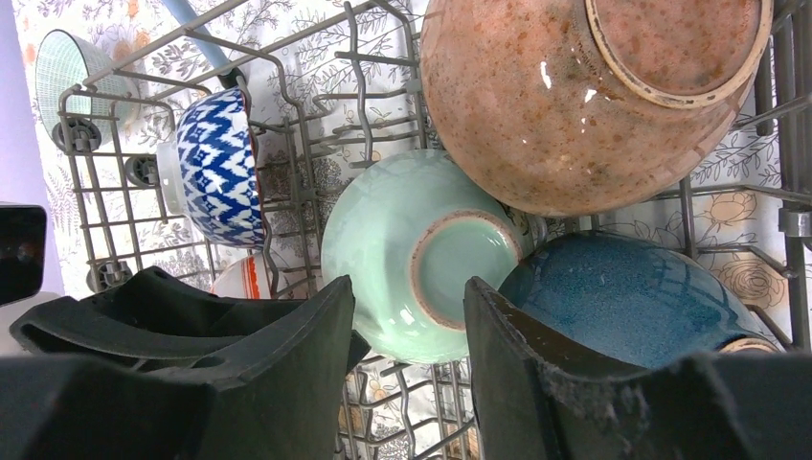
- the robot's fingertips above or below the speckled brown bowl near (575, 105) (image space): Below
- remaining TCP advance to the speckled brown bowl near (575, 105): 2.9 cm
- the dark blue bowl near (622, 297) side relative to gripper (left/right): Right
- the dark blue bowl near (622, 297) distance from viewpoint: 14.2 cm
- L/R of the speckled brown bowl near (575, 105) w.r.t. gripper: Right
